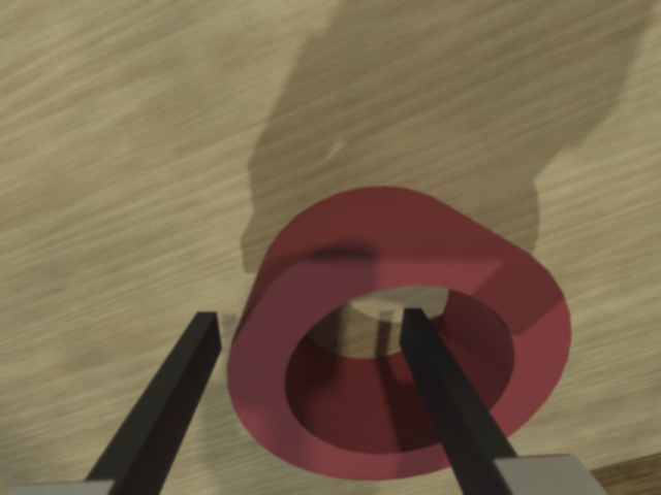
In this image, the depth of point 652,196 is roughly 12.1 centimetres.
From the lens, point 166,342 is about 13.8 centimetres away.
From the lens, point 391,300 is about 13.6 centimetres away.
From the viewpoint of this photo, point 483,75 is 9.8 centimetres away.
